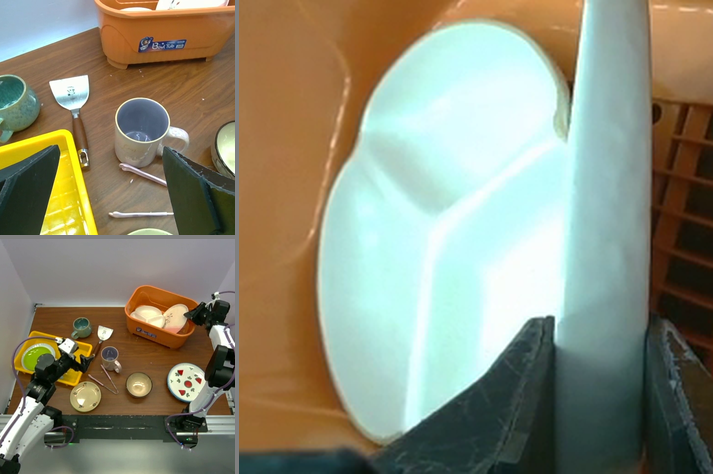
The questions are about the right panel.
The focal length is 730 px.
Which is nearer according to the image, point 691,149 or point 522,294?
point 691,149

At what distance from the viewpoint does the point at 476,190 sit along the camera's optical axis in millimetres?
351

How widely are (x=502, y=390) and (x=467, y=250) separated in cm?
24.9

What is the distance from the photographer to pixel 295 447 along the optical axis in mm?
361

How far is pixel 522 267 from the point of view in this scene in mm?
332

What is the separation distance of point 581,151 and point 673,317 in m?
0.188

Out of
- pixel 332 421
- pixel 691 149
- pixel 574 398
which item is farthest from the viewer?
pixel 332 421

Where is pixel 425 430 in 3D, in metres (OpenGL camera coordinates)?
(-0.006, -0.024, -0.090)

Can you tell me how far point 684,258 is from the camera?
0.977 ft

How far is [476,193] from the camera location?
35.0 centimetres

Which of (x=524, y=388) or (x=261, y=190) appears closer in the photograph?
(x=524, y=388)

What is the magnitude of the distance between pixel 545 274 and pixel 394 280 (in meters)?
0.102

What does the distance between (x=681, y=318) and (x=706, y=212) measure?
4.7 cm

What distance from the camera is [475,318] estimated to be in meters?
0.344

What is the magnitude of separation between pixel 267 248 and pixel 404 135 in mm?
103

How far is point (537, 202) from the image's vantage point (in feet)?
1.074

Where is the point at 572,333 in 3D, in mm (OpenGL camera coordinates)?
(17, -17, -123)

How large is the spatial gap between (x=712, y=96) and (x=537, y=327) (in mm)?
201

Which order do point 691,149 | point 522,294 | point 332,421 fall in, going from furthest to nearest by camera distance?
point 332,421
point 522,294
point 691,149

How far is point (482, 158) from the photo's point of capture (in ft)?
1.161

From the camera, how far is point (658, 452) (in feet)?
0.254

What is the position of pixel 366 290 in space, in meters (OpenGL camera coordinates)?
(-0.057, -0.029, -0.407)

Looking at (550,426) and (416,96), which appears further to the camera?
(416,96)
